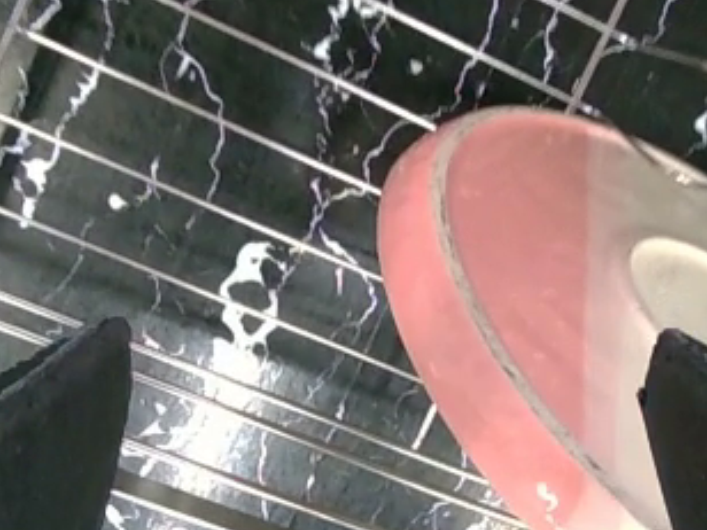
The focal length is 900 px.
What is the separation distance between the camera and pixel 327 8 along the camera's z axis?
0.341 meters

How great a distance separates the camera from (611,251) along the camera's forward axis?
0.824 feet

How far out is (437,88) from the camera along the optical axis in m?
0.351

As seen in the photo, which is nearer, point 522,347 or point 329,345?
point 522,347

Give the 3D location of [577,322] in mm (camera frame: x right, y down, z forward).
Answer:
(55, 14, 218)

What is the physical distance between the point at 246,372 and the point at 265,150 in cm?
8.9

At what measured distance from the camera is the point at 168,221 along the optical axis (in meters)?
0.348

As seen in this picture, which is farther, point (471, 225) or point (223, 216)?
point (223, 216)

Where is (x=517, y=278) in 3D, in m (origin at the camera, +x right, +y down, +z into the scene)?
(0.040, 0.003, 0.220)

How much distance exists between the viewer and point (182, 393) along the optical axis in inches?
14.22

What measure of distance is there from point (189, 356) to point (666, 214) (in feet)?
0.619

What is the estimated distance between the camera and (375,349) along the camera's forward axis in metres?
0.368

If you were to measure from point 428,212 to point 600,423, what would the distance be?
0.065 m

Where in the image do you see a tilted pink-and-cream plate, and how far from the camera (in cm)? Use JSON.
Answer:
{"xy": [568, 294], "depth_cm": 22.5}

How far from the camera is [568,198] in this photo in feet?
0.869

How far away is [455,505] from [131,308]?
0.158 metres

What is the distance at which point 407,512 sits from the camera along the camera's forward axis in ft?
1.254

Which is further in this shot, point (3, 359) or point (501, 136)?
point (3, 359)
